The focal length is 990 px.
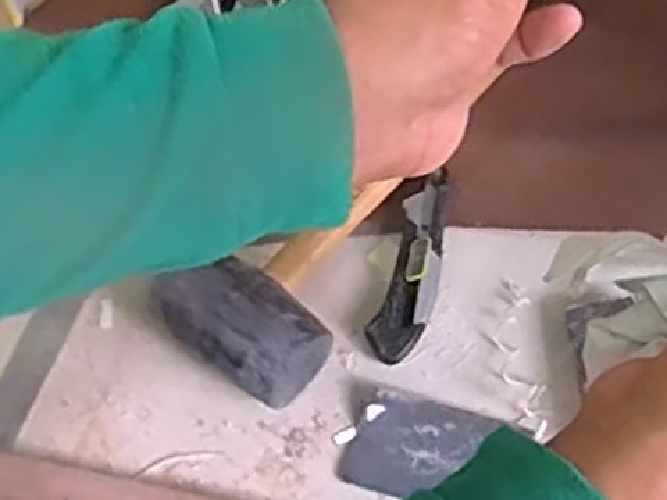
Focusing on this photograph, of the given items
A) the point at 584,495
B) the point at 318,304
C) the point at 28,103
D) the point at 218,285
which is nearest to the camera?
the point at 28,103

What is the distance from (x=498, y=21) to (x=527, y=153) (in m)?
0.432

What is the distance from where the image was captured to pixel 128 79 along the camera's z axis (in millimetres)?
276

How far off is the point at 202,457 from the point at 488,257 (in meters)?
0.243

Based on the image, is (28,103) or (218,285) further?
(218,285)

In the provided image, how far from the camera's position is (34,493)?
63.6cm

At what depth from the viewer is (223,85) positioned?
0.282 metres

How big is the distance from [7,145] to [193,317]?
37.0cm

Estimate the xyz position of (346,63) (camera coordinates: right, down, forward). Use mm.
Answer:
(4, -56, 296)

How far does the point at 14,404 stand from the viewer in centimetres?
67.9

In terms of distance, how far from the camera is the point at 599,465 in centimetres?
32.2

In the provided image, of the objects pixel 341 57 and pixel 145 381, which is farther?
pixel 145 381

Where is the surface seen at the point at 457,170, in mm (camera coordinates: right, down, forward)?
(92, -59, 726)

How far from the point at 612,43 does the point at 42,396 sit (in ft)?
1.605

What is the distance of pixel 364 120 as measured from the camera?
0.992 ft

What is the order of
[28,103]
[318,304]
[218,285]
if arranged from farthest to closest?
[318,304]
[218,285]
[28,103]

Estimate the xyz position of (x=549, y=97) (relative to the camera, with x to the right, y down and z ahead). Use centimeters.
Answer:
(16.5, -11.6, 74.3)

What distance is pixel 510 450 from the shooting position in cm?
34.7

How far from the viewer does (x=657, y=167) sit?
0.708 metres

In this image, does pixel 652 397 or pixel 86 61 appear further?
pixel 652 397

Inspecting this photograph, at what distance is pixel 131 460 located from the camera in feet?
2.165

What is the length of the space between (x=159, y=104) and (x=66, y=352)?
45.4 centimetres

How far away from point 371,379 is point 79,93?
17.05 inches
